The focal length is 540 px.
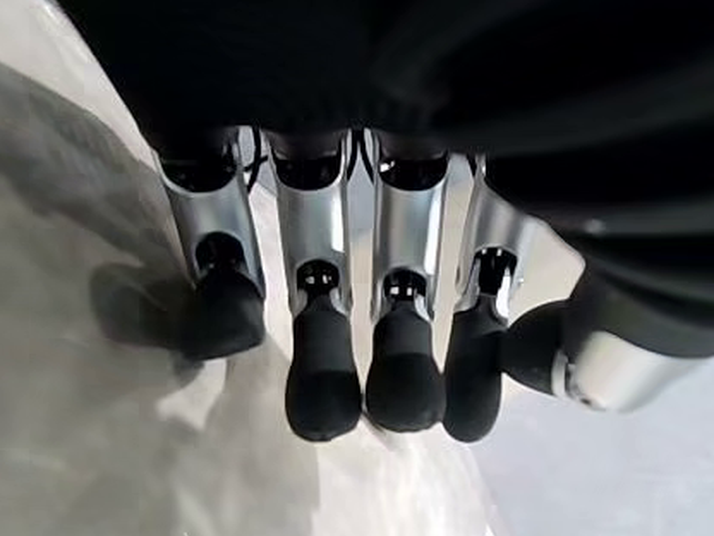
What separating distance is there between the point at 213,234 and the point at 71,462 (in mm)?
52

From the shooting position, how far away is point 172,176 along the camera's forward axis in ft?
0.346

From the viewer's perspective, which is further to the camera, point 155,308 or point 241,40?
point 155,308

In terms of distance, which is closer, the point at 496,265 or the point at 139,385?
the point at 139,385

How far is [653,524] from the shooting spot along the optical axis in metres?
0.417

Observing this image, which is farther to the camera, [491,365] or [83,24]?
[491,365]

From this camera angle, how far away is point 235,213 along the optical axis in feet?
0.375

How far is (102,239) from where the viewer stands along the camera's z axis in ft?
0.353

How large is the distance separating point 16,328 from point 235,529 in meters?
0.052

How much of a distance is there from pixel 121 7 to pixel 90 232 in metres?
0.051

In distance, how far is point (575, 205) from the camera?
0.221 ft

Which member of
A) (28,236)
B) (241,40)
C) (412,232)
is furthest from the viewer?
(412,232)

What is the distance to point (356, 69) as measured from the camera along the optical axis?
6.8 cm

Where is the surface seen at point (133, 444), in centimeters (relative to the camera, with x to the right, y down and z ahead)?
(-3.7, 2.9, 8.7)

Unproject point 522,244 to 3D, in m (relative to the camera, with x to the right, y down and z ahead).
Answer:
(0.039, -0.005, 0.126)

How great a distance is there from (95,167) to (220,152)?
33mm

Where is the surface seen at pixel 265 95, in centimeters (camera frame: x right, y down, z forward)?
(-1.3, -2.3, 7.9)

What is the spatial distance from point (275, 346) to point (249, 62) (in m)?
0.099

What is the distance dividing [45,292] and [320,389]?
5.2cm

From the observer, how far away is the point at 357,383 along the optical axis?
118 mm

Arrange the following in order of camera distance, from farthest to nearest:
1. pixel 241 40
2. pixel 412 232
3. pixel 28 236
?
pixel 412 232 > pixel 28 236 > pixel 241 40

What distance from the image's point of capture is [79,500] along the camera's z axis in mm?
73

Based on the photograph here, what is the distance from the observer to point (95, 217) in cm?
10.9
